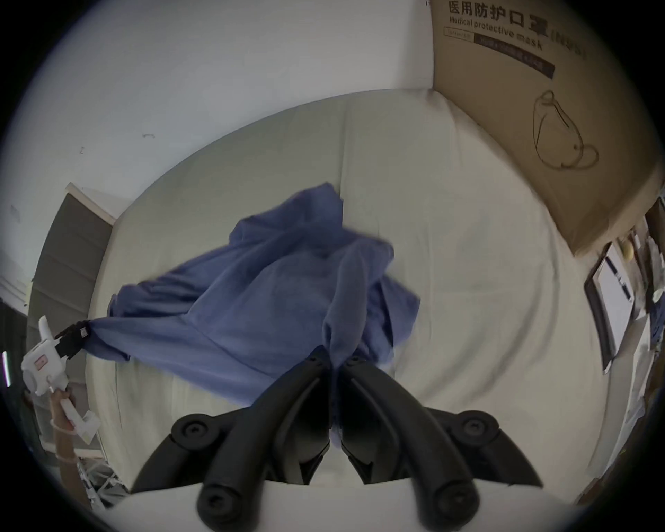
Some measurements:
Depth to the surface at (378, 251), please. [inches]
Looks like 7 in.

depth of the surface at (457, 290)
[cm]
Around 17 cm.

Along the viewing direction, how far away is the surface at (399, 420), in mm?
About 48 mm from the camera.

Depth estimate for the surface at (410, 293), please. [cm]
Approximately 18 cm.

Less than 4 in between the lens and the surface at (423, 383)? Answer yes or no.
No

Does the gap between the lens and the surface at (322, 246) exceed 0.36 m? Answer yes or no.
No

